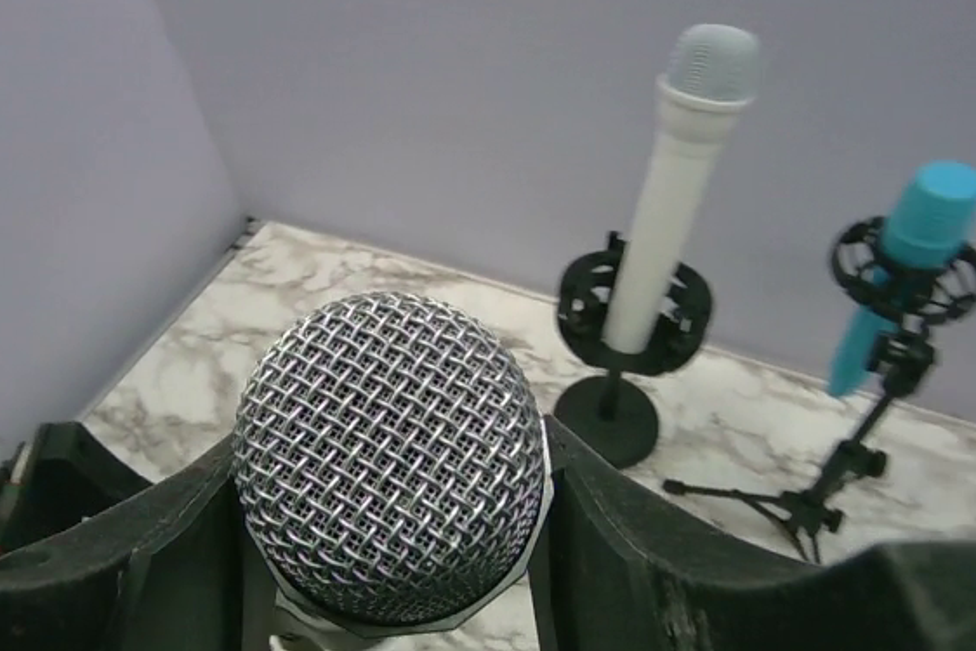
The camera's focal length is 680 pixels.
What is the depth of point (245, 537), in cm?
11.0
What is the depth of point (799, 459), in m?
0.667
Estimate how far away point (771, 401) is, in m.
0.711
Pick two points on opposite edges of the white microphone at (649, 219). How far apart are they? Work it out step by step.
Actual span ≈ 20.4 cm
Opposite edges: (604, 324), (732, 27)
Apparent span = √((732 − 604)² + (324 − 27)²) = 323 px
